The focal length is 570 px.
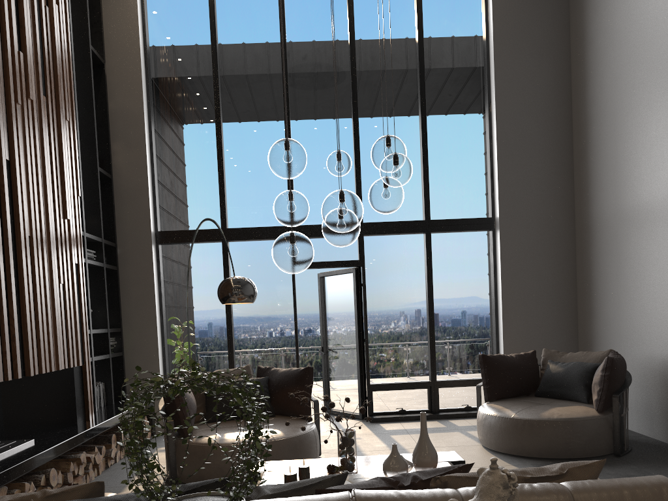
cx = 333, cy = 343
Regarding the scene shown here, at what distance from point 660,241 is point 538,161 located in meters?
2.19

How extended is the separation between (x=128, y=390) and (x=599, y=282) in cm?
575

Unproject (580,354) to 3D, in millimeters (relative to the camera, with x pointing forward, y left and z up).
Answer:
(5975, -2577, -116)

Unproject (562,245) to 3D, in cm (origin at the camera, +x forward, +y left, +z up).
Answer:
(713, -285, 122)

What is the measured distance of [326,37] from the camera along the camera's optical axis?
23.6ft

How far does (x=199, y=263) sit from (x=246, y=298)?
118 inches

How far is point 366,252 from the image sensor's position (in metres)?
7.32

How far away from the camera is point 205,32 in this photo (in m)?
7.13

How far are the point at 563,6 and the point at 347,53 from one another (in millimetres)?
2689

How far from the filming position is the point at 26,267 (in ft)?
14.5

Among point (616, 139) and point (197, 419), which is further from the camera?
point (616, 139)

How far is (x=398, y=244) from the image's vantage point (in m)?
7.33

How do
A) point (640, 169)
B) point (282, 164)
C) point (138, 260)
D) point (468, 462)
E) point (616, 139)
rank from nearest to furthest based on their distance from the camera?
point (282, 164)
point (468, 462)
point (640, 169)
point (616, 139)
point (138, 260)

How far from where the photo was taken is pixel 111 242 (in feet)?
22.2

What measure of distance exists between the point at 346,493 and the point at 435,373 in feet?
18.8

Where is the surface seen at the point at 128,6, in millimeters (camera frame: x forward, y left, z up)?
(6831, 2455, 4035)

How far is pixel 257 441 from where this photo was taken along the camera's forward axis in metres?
1.43

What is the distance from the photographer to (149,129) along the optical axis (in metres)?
7.06

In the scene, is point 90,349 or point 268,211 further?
point 268,211

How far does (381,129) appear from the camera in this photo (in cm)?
726

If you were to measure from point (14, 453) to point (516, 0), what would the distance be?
7318 mm

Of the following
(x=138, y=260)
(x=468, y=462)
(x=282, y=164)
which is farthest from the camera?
(x=138, y=260)

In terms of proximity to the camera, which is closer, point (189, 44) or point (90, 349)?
point (90, 349)
